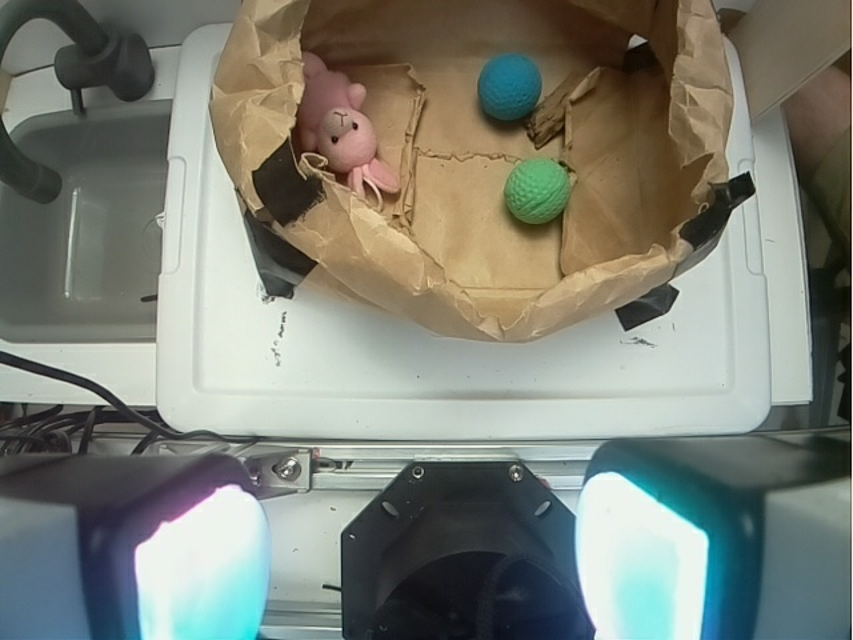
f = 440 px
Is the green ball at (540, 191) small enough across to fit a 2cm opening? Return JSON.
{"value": false}
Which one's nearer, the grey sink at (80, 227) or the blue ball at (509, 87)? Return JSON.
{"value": "blue ball"}
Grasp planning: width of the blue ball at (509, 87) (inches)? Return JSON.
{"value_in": 1.6}
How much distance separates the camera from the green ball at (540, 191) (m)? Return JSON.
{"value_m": 0.262}
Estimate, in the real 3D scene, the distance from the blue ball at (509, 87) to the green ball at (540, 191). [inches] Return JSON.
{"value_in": 2.7}
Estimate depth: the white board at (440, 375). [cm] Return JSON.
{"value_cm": 28.7}
